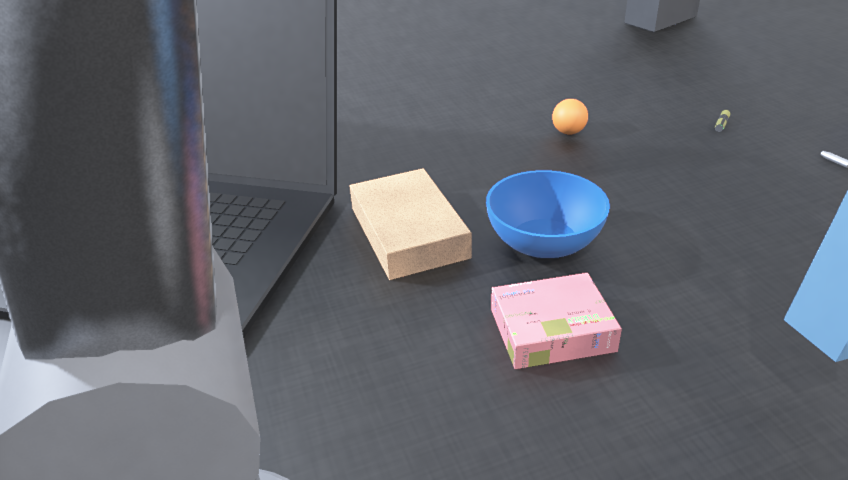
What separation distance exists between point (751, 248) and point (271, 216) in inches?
18.54

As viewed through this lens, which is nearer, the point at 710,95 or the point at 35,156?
the point at 35,156

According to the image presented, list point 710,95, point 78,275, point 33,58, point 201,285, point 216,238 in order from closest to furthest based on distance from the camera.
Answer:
point 33,58 → point 78,275 → point 201,285 → point 216,238 → point 710,95

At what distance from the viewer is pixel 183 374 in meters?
0.233

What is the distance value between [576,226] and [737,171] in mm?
224

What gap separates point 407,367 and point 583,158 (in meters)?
0.376

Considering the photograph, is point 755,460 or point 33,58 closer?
point 33,58

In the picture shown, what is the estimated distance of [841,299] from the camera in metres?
0.423

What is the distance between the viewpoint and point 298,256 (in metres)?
0.650

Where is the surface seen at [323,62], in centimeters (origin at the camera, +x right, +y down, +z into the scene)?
(-10.2, -18.1, 68.2)

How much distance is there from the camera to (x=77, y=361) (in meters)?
0.228

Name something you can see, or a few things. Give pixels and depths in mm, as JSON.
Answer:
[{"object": "box", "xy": [410, 223], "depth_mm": 636}]

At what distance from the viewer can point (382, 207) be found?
26.00 inches

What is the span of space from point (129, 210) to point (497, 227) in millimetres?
436

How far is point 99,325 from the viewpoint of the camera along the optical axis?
0.731 feet

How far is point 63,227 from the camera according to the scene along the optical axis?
20.1 centimetres

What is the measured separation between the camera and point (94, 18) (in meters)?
0.173

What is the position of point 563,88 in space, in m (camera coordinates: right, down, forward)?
(0.196, -0.213, 0.941)
